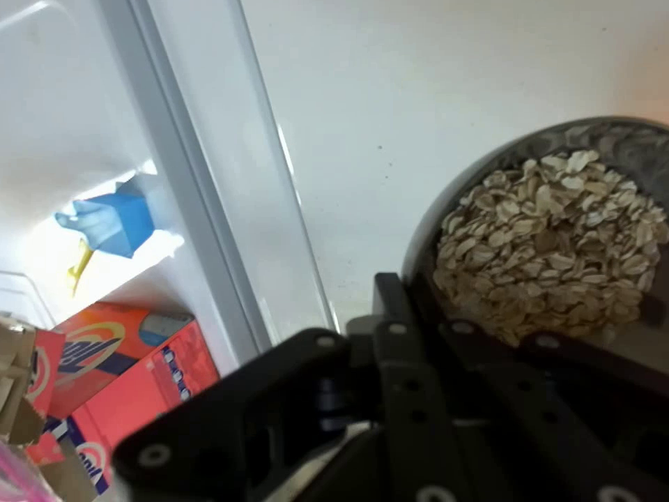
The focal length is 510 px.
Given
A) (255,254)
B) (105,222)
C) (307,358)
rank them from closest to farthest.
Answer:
(307,358)
(255,254)
(105,222)

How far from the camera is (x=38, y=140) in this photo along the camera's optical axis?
0.60 meters

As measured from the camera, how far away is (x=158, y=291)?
2.029 ft

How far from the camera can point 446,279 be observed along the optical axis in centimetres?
20.6

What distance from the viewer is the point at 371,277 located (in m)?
0.43

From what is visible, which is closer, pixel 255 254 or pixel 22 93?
pixel 255 254

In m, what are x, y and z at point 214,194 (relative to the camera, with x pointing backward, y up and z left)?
(-0.520, 0.058, 0.124)

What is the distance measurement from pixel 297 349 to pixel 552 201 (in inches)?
4.87

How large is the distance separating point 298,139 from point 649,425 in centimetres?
33.0

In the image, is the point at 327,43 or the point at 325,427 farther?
the point at 327,43

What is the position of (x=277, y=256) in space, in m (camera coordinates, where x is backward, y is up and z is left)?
(-0.473, -0.005, 0.053)

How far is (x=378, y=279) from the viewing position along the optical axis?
6.47 inches

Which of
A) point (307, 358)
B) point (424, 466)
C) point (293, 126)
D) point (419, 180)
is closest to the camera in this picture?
point (424, 466)

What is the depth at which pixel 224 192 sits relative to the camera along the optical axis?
468mm

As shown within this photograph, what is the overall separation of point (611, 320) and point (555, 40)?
0.16 metres

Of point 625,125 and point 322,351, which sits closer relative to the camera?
point 322,351

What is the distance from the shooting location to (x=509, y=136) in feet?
1.04

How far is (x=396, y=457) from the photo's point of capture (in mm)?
77

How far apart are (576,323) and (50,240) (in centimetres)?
71.9

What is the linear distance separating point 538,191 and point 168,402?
49.9 centimetres

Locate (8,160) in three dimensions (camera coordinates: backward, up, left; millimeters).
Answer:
(-668, 122, 441)

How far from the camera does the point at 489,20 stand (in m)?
0.29

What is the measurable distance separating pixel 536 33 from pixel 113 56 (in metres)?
0.36
